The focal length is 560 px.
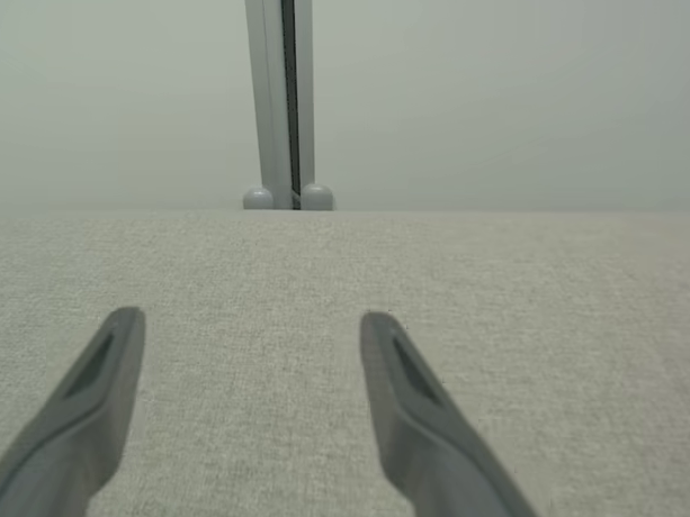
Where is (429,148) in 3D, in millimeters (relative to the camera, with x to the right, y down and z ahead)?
(91, -123, 653)

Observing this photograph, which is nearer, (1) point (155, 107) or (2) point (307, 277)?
(2) point (307, 277)

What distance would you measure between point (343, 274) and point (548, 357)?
10.7cm

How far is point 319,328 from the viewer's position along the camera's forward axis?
0.257 metres

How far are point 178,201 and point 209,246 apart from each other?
0.380 metres

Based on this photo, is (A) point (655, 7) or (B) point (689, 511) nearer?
(B) point (689, 511)

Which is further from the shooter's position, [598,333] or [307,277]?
[307,277]

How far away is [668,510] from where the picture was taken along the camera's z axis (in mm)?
184

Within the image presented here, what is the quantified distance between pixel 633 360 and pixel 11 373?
10.50 inches

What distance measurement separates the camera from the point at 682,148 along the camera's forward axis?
0.632 metres

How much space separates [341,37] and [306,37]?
36 millimetres

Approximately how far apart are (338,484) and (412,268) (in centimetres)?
14.6

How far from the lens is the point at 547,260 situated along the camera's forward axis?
31.9 centimetres

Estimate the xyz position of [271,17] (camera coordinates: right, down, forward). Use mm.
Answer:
(-78, -249, 579)

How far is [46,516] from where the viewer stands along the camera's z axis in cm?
5.9

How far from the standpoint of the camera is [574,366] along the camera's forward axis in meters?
0.240

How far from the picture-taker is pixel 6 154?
2.155ft

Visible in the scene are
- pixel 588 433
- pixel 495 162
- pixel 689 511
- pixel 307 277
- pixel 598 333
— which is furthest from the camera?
pixel 495 162

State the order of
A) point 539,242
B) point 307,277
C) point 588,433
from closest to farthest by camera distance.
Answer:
point 588,433
point 307,277
point 539,242

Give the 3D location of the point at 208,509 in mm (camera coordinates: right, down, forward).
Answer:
(-45, 83, 173)

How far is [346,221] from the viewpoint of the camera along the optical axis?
36.0 centimetres

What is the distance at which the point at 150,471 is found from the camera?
0.601 ft

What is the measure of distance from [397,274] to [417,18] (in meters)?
0.377
